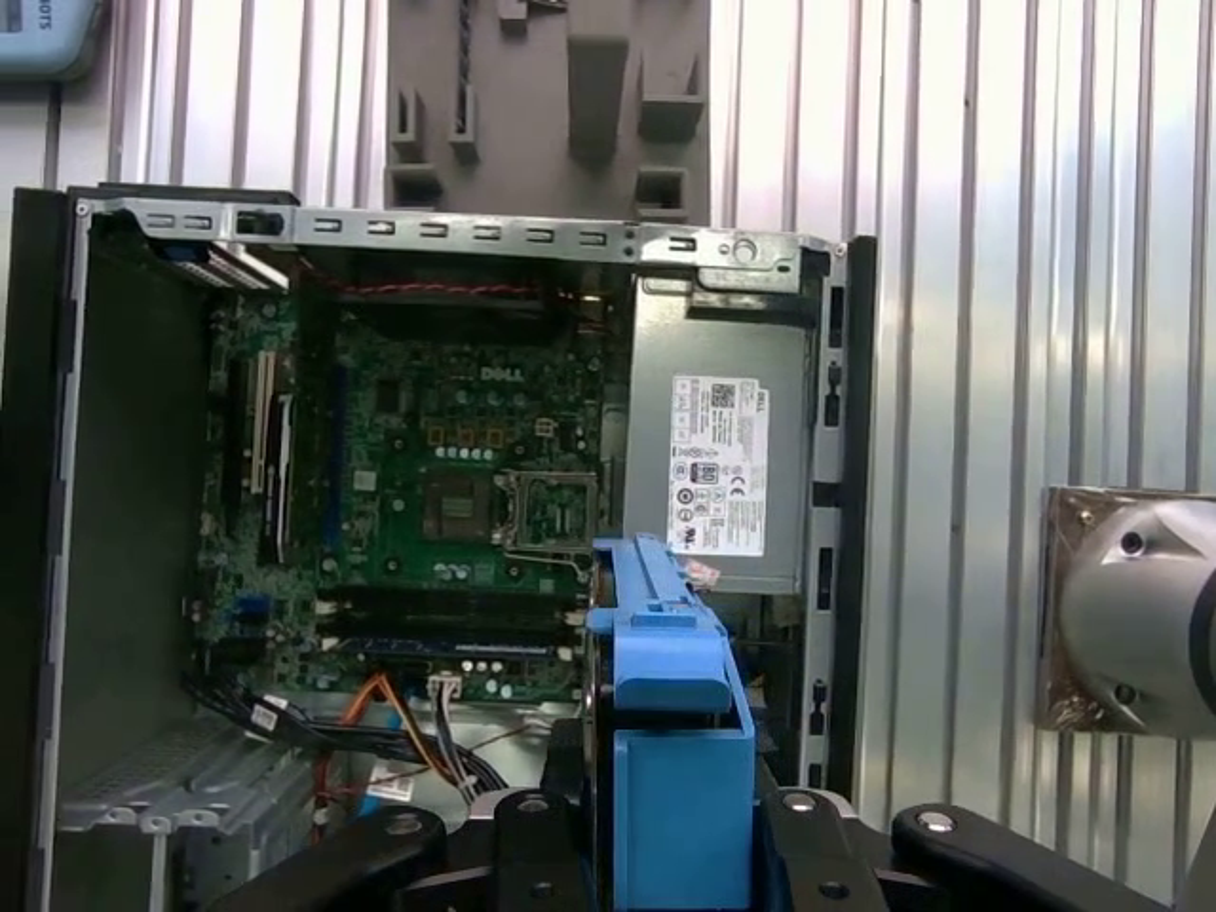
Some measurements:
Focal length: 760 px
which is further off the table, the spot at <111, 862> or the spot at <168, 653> spot at <111, 862>
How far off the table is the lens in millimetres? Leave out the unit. 489
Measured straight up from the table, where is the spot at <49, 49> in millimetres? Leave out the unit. 36
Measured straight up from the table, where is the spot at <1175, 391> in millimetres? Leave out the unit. 0
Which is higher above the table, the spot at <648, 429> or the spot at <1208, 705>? spot at <648, 429>
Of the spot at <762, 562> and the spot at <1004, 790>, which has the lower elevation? spot at <1004, 790>
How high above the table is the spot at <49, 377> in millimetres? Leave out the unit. 177
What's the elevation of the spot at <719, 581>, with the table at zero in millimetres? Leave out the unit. 163
